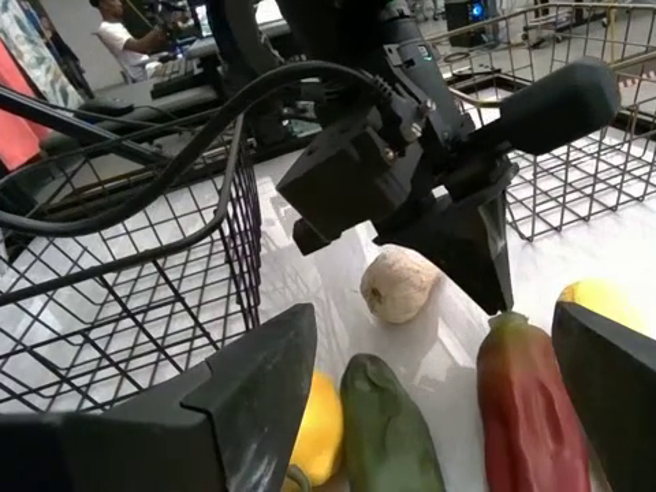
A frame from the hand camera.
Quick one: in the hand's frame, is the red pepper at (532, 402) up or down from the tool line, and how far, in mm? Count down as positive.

79

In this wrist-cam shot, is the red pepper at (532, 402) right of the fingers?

yes

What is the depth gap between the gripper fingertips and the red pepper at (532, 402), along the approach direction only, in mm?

67

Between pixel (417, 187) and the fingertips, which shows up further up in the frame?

pixel (417, 187)

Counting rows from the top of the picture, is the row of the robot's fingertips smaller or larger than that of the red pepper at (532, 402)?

smaller

